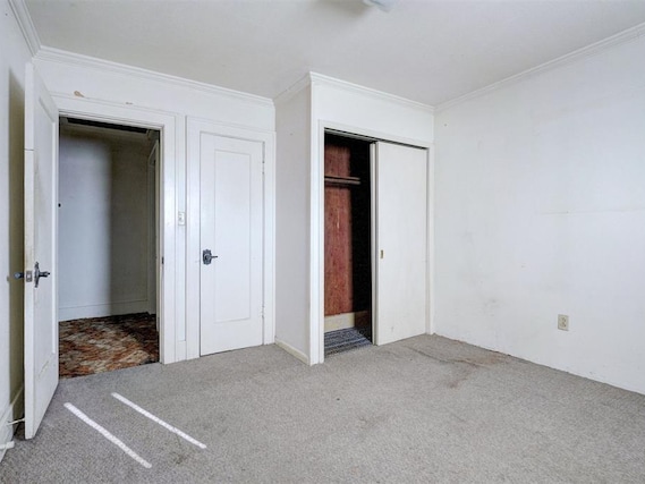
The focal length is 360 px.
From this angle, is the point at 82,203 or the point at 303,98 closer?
the point at 303,98

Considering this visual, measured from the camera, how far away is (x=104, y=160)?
4706 mm

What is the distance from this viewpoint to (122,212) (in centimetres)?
484

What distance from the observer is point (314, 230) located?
301 centimetres

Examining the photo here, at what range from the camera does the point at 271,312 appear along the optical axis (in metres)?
3.55

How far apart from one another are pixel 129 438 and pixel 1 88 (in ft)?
6.38

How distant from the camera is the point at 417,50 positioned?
2.62 metres

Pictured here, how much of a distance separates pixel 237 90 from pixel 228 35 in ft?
2.88

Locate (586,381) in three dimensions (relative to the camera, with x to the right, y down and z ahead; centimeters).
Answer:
(193, 102, 266)

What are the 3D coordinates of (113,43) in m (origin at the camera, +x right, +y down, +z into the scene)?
(-1.46, -1.38, 2.45)

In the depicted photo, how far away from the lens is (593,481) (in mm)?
1610

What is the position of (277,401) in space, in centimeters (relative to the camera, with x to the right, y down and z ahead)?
(-30, 104, 231)

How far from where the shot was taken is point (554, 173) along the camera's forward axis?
291cm

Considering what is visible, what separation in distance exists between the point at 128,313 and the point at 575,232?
16.9 feet

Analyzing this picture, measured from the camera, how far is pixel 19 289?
2121 millimetres

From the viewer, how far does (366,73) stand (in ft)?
9.79

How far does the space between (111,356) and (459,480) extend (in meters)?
2.95

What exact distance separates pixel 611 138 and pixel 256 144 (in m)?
2.84

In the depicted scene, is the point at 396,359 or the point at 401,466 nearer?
the point at 401,466

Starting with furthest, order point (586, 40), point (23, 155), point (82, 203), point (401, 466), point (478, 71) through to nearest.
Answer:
1. point (82, 203)
2. point (478, 71)
3. point (586, 40)
4. point (23, 155)
5. point (401, 466)

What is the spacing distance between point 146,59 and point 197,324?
218 centimetres

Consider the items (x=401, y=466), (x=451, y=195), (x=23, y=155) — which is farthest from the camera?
(x=451, y=195)

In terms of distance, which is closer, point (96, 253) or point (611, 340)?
point (611, 340)
